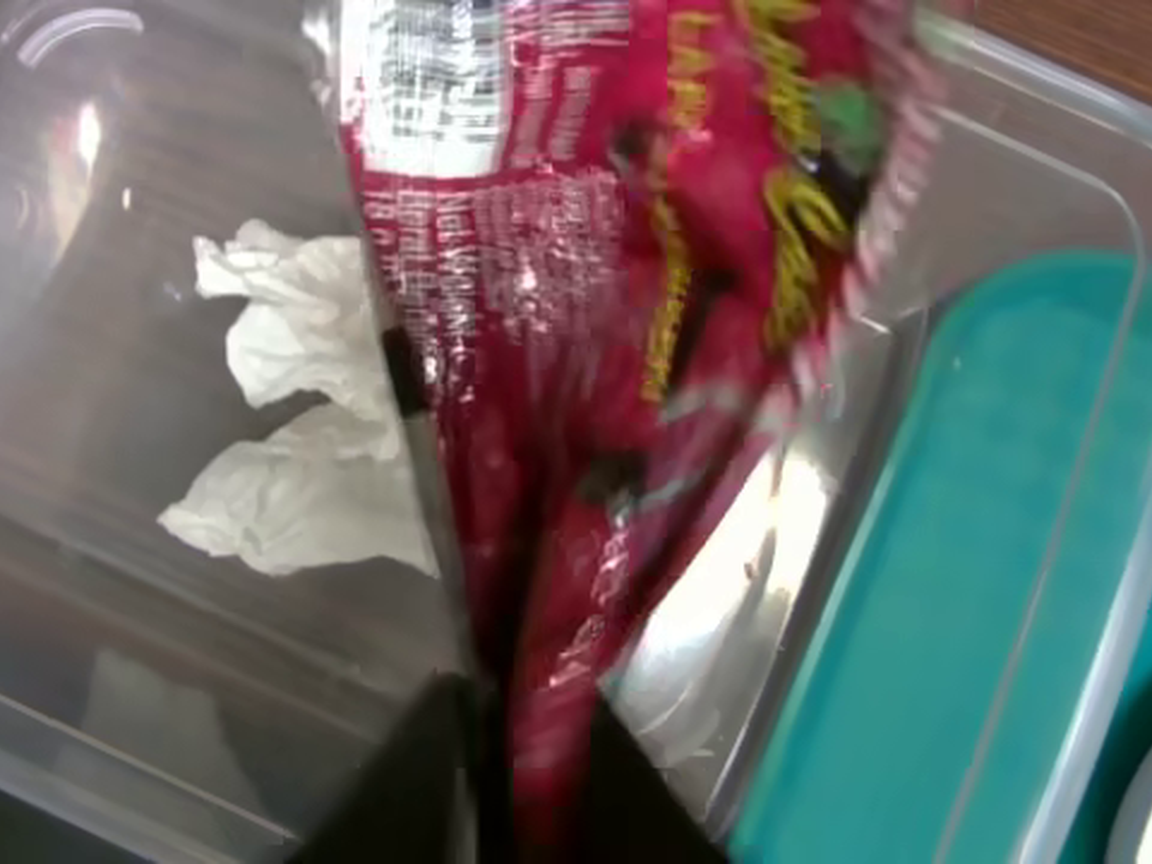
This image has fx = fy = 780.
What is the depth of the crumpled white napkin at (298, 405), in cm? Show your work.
Physical size ≈ 9.0 cm
Endpoints: (298, 238), (298, 570)
Apparent size = 570 - 238 = 332 px
Distance from the camera = focal length × physical size / apparent size = 780 × 9.0 / 332 = 21.1 cm
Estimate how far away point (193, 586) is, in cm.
22.3
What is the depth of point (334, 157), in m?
0.240
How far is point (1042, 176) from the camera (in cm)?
15.5
